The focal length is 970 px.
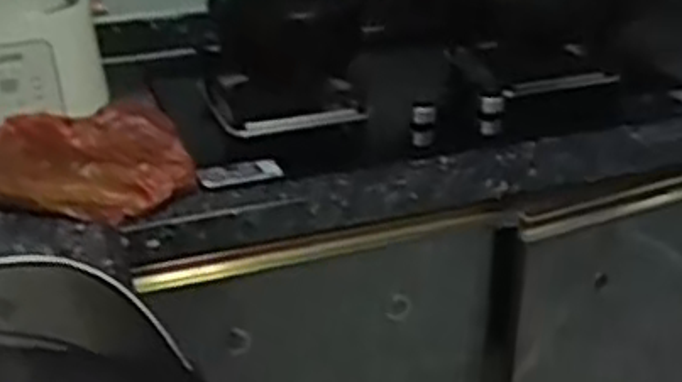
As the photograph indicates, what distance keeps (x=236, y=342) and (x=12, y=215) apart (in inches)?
12.66

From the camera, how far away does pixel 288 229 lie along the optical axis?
1.14 m

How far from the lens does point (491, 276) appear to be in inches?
51.75

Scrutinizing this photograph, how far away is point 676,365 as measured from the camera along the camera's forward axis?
1602mm

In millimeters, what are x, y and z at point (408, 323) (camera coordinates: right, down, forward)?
(91, 179, 1313)

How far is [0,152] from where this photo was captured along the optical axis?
1111mm

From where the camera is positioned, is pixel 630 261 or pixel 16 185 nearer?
pixel 16 185

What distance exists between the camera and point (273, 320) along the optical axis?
1237mm

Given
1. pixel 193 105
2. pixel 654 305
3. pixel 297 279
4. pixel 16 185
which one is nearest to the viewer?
pixel 16 185

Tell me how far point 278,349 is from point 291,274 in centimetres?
12.4

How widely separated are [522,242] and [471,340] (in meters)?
0.19

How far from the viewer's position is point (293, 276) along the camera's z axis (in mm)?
1202

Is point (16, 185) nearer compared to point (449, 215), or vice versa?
point (16, 185)

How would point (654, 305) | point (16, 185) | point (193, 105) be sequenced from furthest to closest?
point (654, 305)
point (193, 105)
point (16, 185)

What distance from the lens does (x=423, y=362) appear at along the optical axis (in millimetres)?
1355

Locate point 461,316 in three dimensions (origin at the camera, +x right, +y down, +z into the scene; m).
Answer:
(0.164, 0.172, 1.333)

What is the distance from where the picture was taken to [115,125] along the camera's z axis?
1100mm

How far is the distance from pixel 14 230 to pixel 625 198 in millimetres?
765

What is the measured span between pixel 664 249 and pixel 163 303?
72.2cm

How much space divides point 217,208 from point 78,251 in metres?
0.16

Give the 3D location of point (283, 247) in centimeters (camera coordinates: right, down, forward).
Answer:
(-6.9, 6.8, 116.2)

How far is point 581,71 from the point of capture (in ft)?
4.67

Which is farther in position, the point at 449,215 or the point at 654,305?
the point at 654,305
